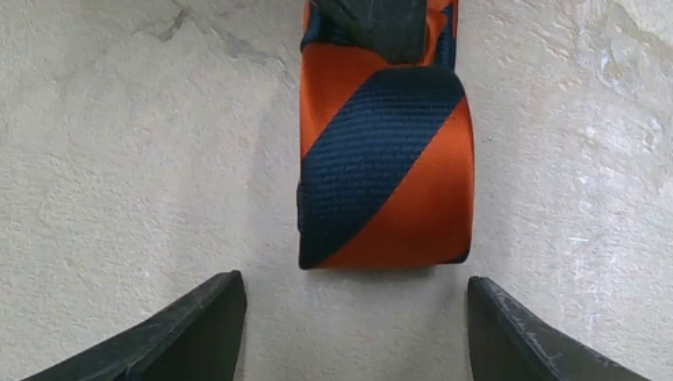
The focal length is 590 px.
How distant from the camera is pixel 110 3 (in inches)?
6.93

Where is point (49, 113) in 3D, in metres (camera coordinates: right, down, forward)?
(-0.080, -0.021, 0.170)

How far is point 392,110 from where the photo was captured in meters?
0.128

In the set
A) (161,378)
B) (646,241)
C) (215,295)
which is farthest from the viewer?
(646,241)

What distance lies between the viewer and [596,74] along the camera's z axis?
0.164 m

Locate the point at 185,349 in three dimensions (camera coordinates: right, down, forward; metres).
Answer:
(-0.027, 0.028, 0.106)

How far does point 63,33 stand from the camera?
17.5cm

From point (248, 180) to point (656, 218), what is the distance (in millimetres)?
112

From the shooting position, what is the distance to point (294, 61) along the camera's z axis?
169 mm

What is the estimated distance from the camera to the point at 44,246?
16.2 cm

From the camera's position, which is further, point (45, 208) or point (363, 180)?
point (45, 208)

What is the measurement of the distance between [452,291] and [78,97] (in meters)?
0.117

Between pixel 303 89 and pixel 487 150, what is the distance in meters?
0.058

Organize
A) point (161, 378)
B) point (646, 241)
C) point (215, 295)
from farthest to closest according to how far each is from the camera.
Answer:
1. point (646, 241)
2. point (215, 295)
3. point (161, 378)

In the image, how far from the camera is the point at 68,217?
0.535 ft

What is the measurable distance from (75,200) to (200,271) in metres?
0.040

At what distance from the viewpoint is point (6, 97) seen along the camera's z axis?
0.563ft

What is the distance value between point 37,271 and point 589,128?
0.155 meters

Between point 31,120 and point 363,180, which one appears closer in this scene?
point 363,180

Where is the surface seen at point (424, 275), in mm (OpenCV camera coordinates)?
(24, 22, 154)

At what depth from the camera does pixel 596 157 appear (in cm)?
15.9

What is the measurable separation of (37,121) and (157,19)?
0.044 meters

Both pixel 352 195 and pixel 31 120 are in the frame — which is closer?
pixel 352 195
